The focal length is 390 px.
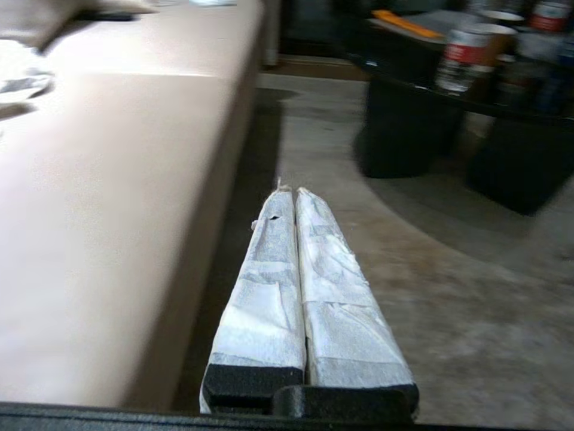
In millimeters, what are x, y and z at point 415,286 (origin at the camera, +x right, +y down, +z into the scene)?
(318, 178, 996)

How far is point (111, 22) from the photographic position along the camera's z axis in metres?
1.11

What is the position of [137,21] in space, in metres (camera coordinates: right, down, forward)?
(-0.452, -0.583, 1.131)

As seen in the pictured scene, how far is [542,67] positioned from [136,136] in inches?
41.83

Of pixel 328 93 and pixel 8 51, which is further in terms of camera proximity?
pixel 328 93

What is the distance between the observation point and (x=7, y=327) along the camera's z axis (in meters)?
0.33

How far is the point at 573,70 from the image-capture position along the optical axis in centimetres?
105.7

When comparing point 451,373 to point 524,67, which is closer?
point 451,373

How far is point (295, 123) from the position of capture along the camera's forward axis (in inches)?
64.08

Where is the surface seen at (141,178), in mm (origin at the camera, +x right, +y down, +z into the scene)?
(-204, -51, 523)

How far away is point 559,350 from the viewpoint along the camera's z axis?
2.940 feet

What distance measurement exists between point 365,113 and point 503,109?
446mm

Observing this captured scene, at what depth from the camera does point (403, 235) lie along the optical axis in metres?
1.15

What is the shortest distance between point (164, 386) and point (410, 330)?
624 millimetres

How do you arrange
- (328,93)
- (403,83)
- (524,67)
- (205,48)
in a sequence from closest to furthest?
1. (403,83)
2. (205,48)
3. (524,67)
4. (328,93)

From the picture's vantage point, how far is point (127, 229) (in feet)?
1.46

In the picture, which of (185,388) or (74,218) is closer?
(74,218)

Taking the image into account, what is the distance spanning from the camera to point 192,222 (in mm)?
514

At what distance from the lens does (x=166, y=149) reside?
1.939ft

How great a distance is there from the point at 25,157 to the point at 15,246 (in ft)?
0.63

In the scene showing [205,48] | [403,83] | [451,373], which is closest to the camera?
[451,373]

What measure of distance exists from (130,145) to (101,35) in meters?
0.64

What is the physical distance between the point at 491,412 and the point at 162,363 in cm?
67.4
